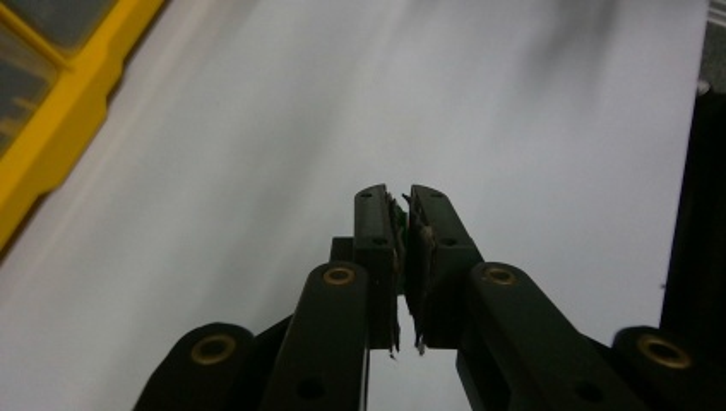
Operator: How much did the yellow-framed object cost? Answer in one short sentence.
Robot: I can't tell its price from the photo.
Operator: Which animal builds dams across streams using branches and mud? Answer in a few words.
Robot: The beaver
Operator: How far is the spot at (52, 129) from where the picture was taken? Roughly is fine. Tell me briefly.
Robot: Estimated at 0.19 metres.
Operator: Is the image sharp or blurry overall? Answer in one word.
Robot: Blurry
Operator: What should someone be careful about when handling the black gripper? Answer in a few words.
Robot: Keep fingers clear of the jaws.
Operator: How far is the point at (285, 226) away from the spot at (52, 129)? Roughly is fine. Tell me briefly.
Robot: Looks like 0.13 metres.
